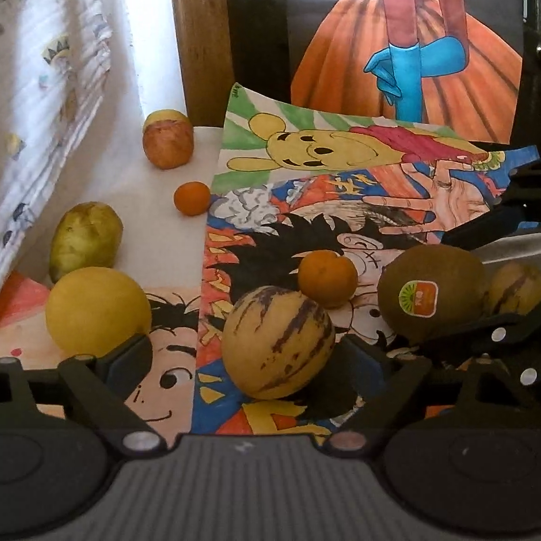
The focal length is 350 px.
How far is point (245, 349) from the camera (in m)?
0.14
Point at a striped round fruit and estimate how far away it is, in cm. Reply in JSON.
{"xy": [277, 340], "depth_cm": 13.9}
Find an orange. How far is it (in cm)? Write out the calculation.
Position in the image: (327, 276)
Edges: (301, 260), (354, 294)
Apparent size = sqrt((354 - 301)**2 + (294 - 260)**2) = 63 px
True size ~ 3.8 cm
Distance = focal length * true size / apparent size = 350 * 3.8 / 63 = 21.1 cm
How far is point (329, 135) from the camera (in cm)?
46.1
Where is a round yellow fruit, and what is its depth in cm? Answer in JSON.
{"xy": [95, 308], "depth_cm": 16.1}
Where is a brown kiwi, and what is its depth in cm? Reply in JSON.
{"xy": [433, 287], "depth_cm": 15.5}
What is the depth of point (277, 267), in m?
0.24
